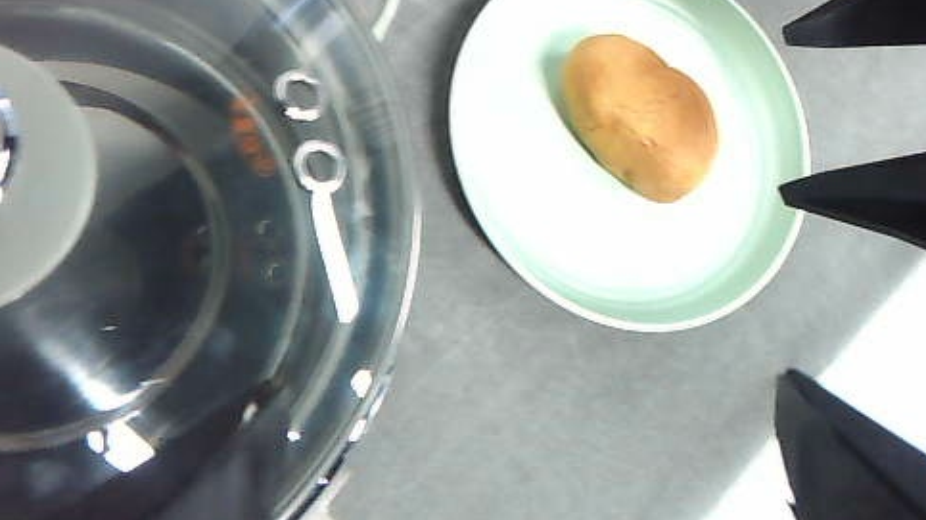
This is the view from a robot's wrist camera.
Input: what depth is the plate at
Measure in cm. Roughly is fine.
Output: 45 cm
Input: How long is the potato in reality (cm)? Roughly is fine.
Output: 9 cm
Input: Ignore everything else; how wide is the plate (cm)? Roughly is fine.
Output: 20 cm
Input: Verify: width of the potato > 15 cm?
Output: No
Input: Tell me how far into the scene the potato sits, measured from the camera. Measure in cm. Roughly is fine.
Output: 42 cm
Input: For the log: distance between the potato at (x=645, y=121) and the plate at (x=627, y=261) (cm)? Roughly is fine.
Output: 8 cm
